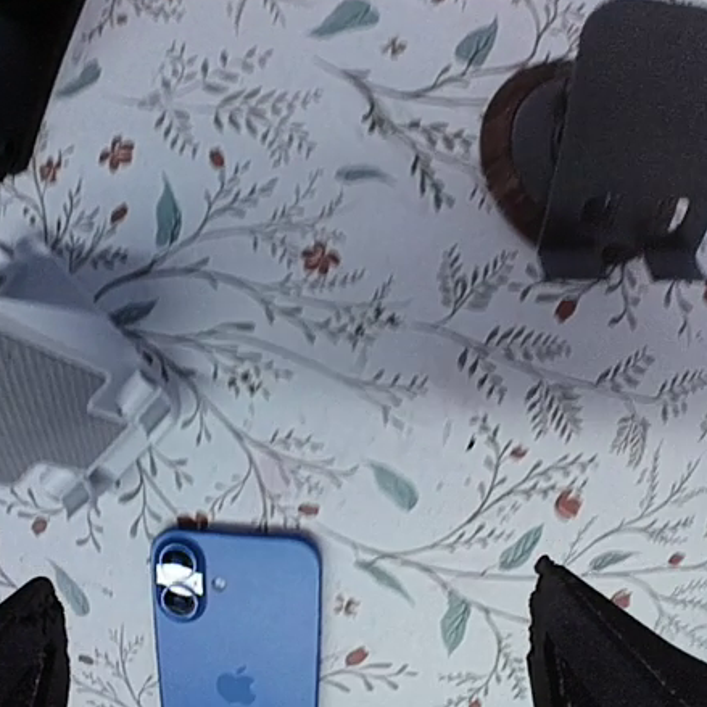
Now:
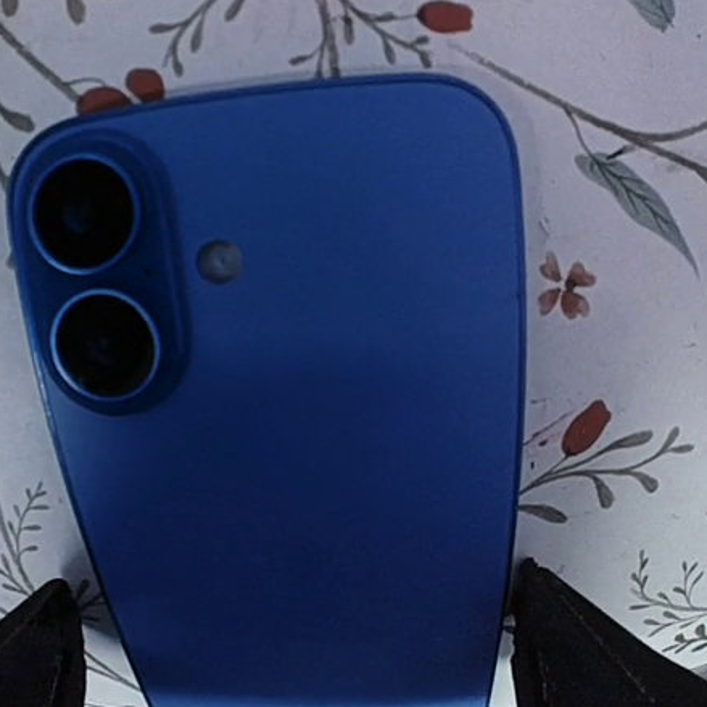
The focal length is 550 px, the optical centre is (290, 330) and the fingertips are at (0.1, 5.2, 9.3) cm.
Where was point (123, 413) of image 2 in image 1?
[180, 622]
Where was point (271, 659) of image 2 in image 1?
out of view
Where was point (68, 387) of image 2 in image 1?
[164, 610]
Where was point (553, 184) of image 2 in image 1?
[342, 570]
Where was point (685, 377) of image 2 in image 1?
[409, 644]
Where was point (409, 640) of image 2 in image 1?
out of view
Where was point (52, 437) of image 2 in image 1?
[154, 623]
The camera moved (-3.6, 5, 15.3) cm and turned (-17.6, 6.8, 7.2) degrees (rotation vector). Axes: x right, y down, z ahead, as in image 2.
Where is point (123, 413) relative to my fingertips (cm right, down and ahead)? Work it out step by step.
Match in image 1: (180, 622)
Lens distortion: too large to triangulate
Depth by eye ≈ 7.5 cm
Right of the camera = (x - centre x) · depth / focal length = (123 - 290) · 7.5 / 550 = -2.3 cm
Down from the camera = (y - centre y) · depth / focal length = (413 - 330) · 7.5 / 550 = 1.1 cm
From the fingertips = (right, down, depth) - fingertips = (-2.3, 1.1, 7.5) - (0.1, 5.2, 9.3) = (-2.4, -4.1, -1.8) cm
If I closed now, would that point be between the fingertips? no
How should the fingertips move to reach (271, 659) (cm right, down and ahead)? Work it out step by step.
Match in image 1: out of view, so can't triangulate
Depth by eye ≈ 8.9 cm
Right of the camera ≈ -0.4 cm
Down from the camera ≈ 6.1 cm
From the fingertips = (right, down, depth) - fingertips = (-0.4, 6.1, 8.9) - (0.1, 5.2, 9.3) = (-0.5, 0.9, -0.4) cm
If I closed now, would that point be between the fingertips? yes
